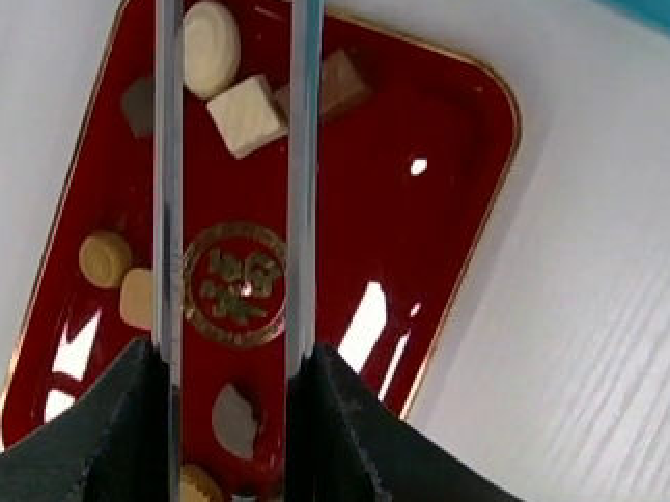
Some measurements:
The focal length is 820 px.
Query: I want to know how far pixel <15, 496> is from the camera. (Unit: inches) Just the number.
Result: 2.9
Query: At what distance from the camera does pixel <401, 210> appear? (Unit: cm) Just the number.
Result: 33.4
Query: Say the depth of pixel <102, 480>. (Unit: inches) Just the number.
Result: 3.3
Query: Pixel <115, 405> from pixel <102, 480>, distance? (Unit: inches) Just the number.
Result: 0.8
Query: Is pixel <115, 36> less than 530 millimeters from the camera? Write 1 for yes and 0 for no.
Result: 1
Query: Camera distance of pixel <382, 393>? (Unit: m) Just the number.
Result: 0.342
